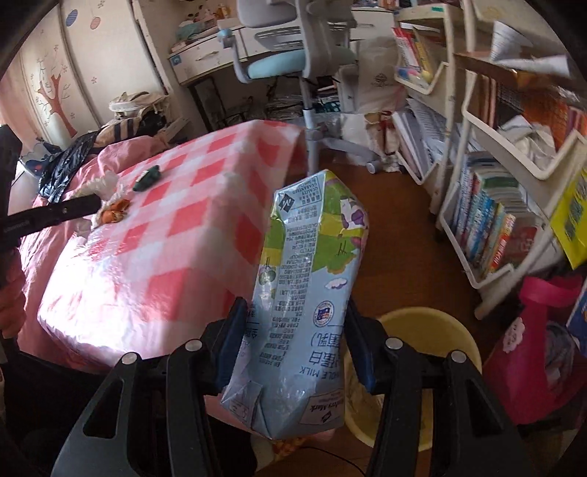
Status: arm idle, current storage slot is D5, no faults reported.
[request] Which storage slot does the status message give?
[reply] D5
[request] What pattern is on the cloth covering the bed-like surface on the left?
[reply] Red and white checks
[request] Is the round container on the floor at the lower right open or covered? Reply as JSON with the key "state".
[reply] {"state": "open"}
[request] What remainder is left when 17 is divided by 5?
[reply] Dividing 17 by 5 leaves a remainder of 2.
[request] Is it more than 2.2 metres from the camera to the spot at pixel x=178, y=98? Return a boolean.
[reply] False
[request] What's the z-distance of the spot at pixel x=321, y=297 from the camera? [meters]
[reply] 0.084
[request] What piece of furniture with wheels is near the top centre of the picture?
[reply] An office chair
